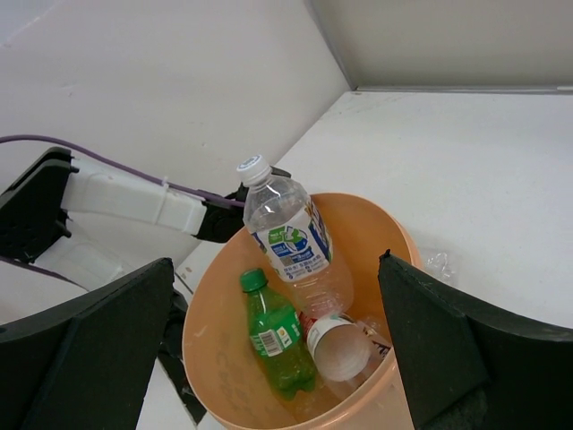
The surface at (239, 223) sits 53.2 centimeters from the camera.
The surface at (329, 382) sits 37.5 centimeters from the camera.
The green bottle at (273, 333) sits 39.7 centimeters from the camera.
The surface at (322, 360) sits 37.4 centimeters from the camera.
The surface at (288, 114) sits 97.3 centimeters from the camera.
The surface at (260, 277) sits 40.9 centimeters from the camera.
